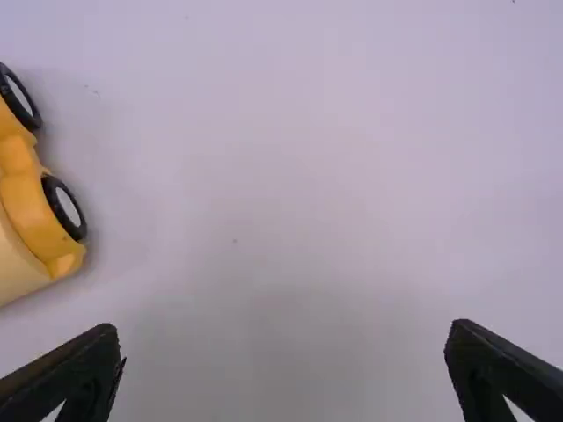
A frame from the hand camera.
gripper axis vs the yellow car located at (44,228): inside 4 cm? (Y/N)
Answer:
N
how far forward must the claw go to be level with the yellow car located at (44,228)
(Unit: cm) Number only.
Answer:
3.1
